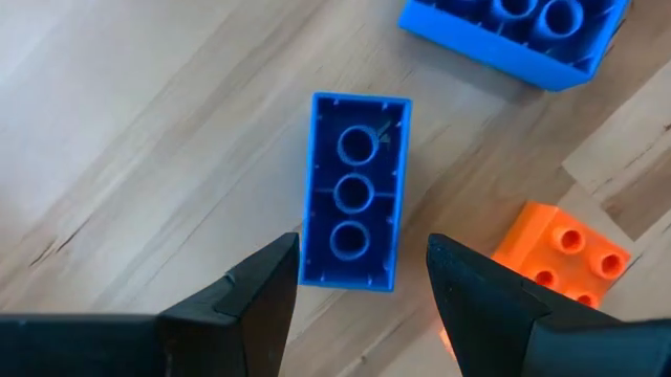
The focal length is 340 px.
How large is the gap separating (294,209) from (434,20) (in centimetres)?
8.3

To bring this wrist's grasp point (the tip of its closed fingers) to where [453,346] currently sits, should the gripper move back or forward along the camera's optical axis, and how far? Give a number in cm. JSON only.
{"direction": "back", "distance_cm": 2.0}

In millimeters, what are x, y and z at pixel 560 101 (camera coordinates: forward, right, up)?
(131, 86, 35)

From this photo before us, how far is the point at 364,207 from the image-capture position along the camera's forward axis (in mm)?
112

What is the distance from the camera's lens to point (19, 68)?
13.0 centimetres

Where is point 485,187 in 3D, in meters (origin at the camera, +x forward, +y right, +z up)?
(0.133, 0.058, 0.001)

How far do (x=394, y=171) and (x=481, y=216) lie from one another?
0.154ft

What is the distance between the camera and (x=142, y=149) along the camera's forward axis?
0.132 m

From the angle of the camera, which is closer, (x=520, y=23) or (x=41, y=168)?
(x=520, y=23)

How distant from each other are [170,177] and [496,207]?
0.424 ft

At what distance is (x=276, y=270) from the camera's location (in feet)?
0.253

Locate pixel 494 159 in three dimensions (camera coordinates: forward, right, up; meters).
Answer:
(0.132, 0.061, 0.013)

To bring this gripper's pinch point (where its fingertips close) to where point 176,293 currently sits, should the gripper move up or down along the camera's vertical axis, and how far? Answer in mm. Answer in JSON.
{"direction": "down", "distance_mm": 22}

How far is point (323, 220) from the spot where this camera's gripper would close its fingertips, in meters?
0.019

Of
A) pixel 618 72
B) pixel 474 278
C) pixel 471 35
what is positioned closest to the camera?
pixel 474 278

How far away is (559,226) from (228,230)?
0.396 feet

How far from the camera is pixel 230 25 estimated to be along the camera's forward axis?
129 millimetres

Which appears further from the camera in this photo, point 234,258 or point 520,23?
point 234,258

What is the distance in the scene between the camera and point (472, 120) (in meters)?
0.131

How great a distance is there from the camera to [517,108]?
13.1 centimetres

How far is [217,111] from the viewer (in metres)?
0.131

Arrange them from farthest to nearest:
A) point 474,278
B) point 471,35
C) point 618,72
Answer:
point 618,72
point 471,35
point 474,278

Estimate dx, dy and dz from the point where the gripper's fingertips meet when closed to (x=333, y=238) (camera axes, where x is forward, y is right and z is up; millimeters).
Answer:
(4, -11, 4)

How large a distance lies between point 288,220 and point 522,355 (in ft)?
0.300

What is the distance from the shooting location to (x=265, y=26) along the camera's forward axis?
129 mm

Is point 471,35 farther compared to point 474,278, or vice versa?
point 471,35
